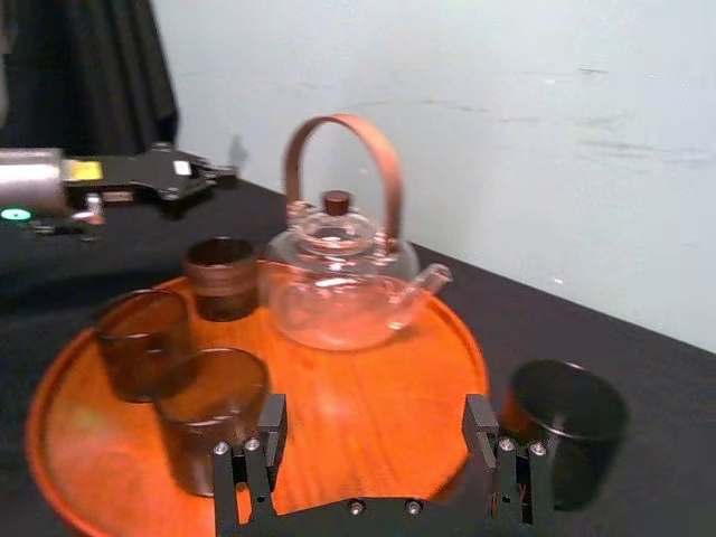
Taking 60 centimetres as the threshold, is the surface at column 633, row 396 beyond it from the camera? No
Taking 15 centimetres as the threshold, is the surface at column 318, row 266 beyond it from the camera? Yes
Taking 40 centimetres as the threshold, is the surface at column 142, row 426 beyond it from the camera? No
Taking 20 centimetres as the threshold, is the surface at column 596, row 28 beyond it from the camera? Yes
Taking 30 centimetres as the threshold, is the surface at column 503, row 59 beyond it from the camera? Yes
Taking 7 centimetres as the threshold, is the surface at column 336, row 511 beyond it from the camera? Yes
